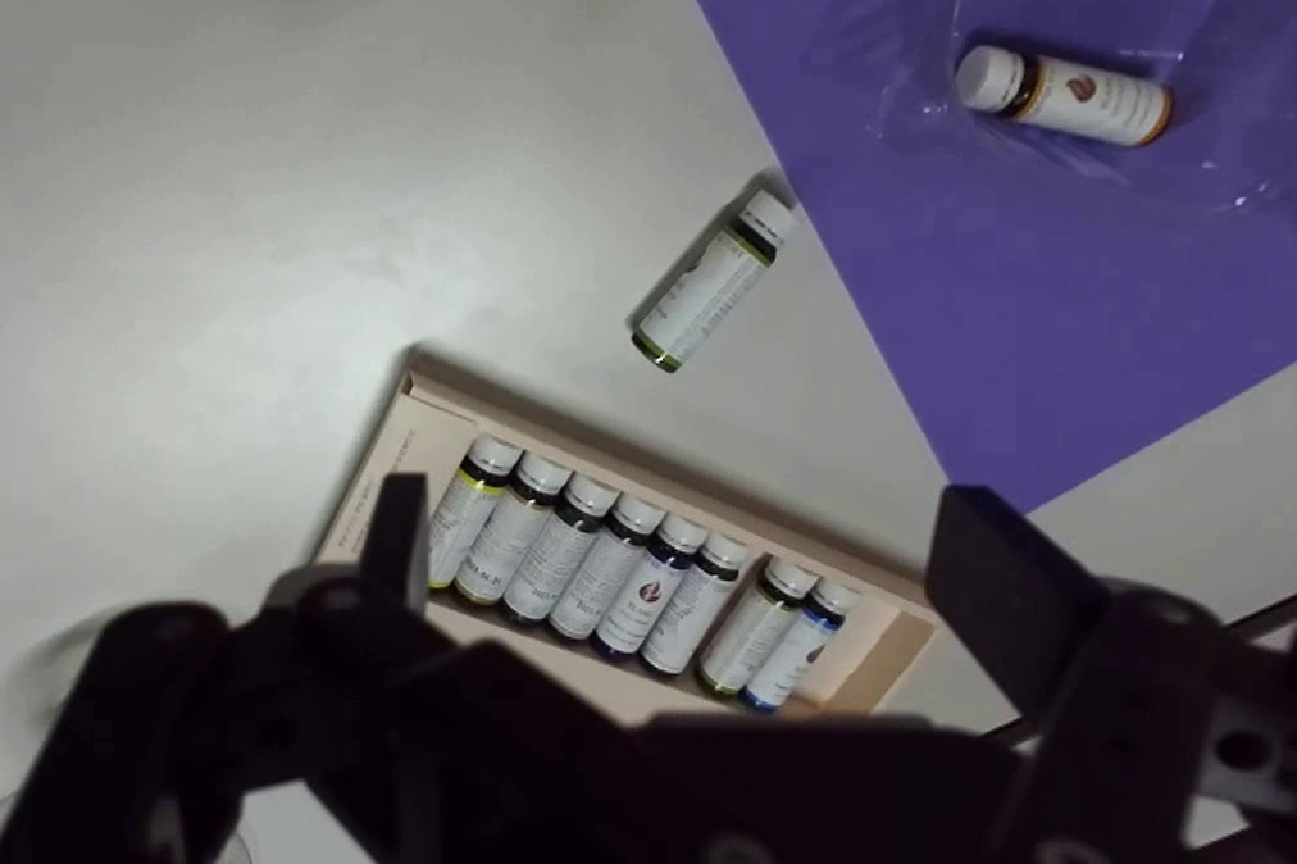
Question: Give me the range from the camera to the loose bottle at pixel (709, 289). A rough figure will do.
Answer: 37 centimeters

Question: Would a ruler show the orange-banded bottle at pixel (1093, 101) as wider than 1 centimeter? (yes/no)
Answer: yes

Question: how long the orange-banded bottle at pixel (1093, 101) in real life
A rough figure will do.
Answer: 8 centimeters

